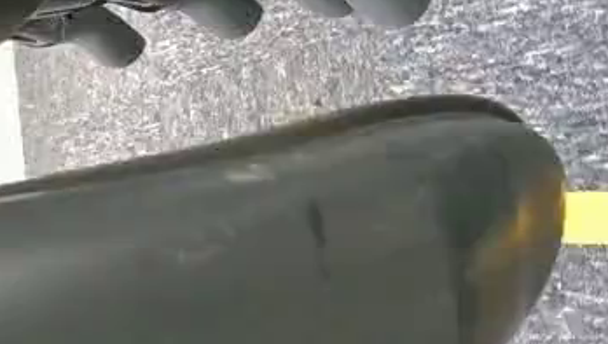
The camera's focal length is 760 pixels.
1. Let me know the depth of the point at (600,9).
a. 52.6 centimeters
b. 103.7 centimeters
a
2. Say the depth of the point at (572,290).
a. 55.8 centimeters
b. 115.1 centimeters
a
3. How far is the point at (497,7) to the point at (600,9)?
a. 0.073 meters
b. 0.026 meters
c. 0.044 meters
a
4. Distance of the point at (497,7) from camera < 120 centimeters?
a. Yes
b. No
a
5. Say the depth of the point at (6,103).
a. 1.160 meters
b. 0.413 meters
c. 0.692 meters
a
